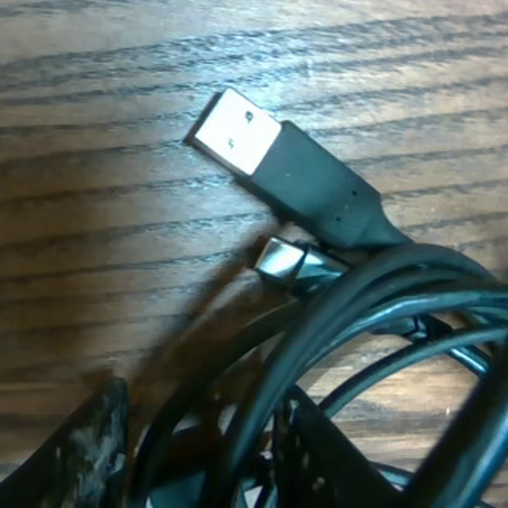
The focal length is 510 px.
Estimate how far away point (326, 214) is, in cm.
9.9
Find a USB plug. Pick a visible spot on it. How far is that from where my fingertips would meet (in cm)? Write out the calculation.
Where the fingertips would meet: at (202, 407), depth ≈ 9.5 cm
USB plug: at (290, 172), depth ≈ 9.8 cm
Forward = object depth - fingertip depth = 9.8 - 9.5 = 0.3 cm
Right of the fingertips ≈ 1.7 cm
Down from the fingertips ≈ -4.5 cm
Total distance = √(forward² + right² + down²) = √(0.3² + 1.7² + (-4.5)²) = 4.8 cm
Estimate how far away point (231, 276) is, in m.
0.102
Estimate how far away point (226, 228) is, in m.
0.100
